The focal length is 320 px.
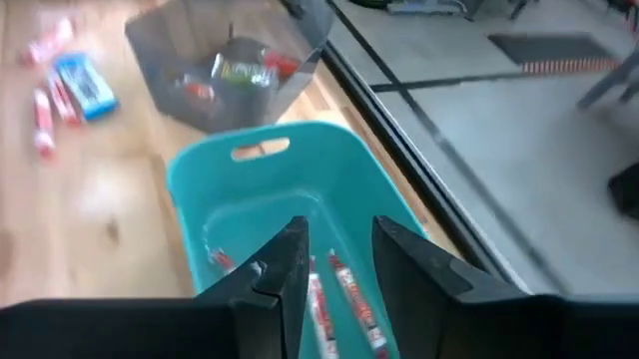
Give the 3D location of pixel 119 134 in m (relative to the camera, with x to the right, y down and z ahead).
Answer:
(-0.187, -0.039, 0.304)

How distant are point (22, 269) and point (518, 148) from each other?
2.128 metres

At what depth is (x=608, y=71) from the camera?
2.740 m

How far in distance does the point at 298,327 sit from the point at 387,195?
0.172 meters

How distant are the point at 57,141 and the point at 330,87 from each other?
29.3 centimetres

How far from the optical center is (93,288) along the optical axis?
0.223 metres

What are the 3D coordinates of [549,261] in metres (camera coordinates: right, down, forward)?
(1.019, 0.378, 1.412)

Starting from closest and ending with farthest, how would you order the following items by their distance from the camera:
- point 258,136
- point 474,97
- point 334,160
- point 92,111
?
point 258,136 < point 334,160 < point 92,111 < point 474,97

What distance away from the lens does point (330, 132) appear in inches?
10.19

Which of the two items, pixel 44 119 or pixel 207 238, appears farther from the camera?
pixel 44 119

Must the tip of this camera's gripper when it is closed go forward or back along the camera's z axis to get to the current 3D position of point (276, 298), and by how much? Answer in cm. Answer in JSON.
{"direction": "back", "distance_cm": 5.2}

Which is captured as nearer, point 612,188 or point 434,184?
point 434,184

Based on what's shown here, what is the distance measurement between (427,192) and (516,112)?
2129 millimetres

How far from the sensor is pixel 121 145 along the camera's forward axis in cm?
29.7

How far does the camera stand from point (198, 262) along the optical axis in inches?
8.71

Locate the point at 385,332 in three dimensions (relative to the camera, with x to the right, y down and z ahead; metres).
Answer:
(0.050, 0.116, 0.239)

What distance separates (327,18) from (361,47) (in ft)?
6.210

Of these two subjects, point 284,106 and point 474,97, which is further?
point 474,97

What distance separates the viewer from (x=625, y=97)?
8.203 ft

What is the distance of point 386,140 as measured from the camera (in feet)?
1.211

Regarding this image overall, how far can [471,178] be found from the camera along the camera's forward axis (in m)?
1.619

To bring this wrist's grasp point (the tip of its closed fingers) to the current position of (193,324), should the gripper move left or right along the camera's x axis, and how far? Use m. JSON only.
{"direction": "left", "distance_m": 0.024}

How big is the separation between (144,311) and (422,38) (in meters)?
2.666

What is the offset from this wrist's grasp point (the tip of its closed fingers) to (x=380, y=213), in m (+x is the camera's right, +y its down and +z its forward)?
(0.037, 0.010, 0.137)

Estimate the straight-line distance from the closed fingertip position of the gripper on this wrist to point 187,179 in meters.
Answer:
0.150

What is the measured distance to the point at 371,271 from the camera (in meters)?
0.260

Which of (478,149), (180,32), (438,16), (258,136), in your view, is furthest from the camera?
(438,16)
